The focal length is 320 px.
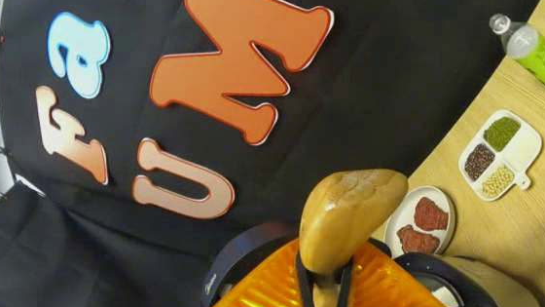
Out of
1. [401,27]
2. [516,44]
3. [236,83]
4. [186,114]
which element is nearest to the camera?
[516,44]

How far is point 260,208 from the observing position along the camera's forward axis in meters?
0.869

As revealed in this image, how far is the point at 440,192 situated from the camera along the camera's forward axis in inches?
22.28

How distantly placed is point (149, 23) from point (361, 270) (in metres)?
0.652

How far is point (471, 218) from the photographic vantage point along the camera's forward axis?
480mm

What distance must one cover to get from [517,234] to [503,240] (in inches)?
1.15

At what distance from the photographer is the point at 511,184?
401mm

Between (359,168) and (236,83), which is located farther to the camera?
(359,168)

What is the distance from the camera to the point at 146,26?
57.4 cm

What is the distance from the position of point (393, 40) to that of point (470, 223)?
1.422ft

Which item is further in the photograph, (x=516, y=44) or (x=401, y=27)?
(x=401, y=27)

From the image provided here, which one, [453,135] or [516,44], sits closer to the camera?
[516,44]

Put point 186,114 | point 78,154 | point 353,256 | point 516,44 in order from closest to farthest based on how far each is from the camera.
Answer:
point 353,256, point 516,44, point 186,114, point 78,154

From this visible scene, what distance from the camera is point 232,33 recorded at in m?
0.557

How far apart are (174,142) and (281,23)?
41.8cm

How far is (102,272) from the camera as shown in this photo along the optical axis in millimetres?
897

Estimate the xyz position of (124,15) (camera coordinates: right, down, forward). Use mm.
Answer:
(-344, -322, 566)

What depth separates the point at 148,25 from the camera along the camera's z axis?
573 millimetres

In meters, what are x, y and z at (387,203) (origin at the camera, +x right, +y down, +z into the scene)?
(0.040, 0.021, 0.103)

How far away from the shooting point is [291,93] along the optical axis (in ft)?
2.058

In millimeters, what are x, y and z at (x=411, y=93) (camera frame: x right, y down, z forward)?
(295, -140, 600)

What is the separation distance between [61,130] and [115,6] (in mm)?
492

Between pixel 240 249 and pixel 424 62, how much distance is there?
533 millimetres
